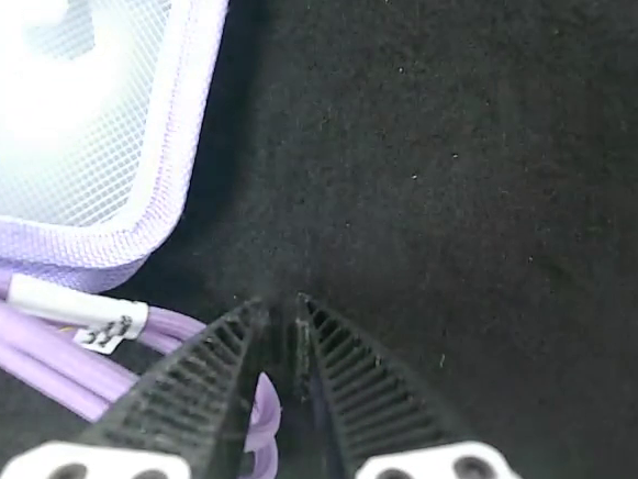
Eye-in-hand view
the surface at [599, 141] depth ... 15.4 centimeters
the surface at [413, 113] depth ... 15.1 centimeters
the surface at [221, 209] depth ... 14.6 centimeters
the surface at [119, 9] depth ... 14.5 centimeters
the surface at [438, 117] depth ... 15.1 centimeters
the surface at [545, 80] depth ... 15.4 centimeters
